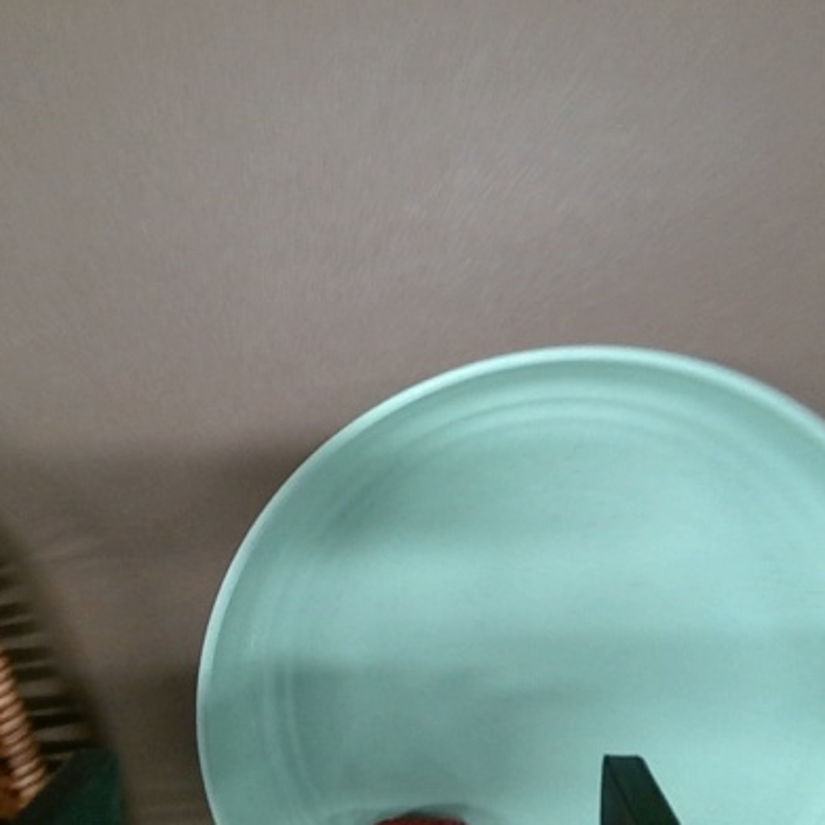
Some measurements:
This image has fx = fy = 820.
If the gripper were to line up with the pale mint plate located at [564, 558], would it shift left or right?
Right.
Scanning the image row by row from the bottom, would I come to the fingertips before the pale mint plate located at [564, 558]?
Yes.
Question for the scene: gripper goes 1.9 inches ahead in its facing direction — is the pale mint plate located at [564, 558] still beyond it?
Yes.
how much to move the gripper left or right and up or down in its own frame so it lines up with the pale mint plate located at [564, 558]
Right by 2.1 inches, up by 1.2 inches.
